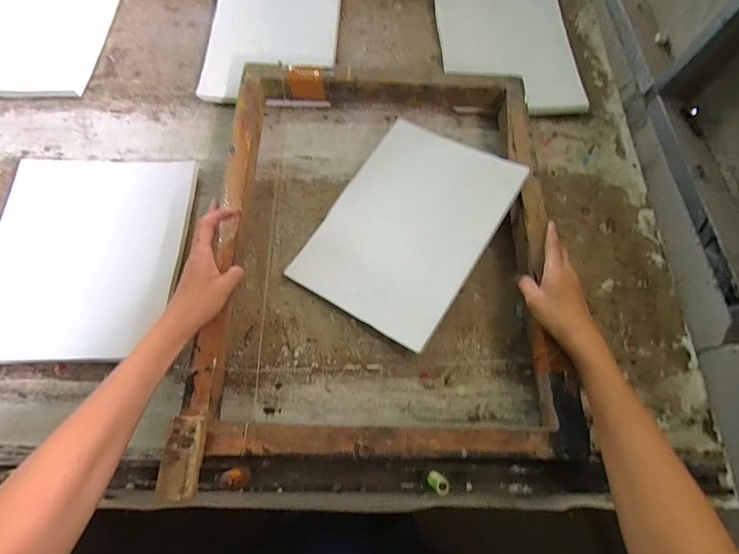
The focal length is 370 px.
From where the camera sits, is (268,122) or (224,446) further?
(268,122)

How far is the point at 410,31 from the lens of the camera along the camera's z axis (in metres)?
0.63

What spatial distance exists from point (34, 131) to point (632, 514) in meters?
0.83

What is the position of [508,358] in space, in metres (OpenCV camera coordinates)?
(0.165, 0.096, 0.434)

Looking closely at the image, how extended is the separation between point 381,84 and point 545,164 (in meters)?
0.26

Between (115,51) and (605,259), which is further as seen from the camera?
(115,51)

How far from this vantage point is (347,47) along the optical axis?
0.61 m

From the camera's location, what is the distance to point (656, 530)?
261mm

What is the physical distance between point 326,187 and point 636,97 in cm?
87.9

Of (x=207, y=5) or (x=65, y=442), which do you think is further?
(x=207, y=5)

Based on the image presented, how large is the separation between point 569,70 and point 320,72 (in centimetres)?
38.3

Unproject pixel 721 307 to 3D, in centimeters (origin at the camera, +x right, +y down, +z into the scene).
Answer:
(67.9, 5.8, 70.6)

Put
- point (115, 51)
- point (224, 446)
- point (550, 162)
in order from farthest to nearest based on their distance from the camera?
point (115, 51)
point (550, 162)
point (224, 446)

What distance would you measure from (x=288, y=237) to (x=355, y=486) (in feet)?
0.98

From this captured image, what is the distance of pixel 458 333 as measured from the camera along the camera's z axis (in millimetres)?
444

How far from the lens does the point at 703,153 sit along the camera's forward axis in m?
0.79

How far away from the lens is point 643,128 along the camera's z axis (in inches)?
34.79

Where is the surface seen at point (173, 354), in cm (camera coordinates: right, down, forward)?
(-18.6, 7.3, 34.6)

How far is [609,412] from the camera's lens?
31.1cm

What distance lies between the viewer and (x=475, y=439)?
359 mm

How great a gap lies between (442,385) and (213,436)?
9.70 inches

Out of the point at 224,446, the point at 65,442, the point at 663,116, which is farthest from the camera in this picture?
the point at 663,116

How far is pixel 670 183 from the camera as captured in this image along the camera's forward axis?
0.82 m
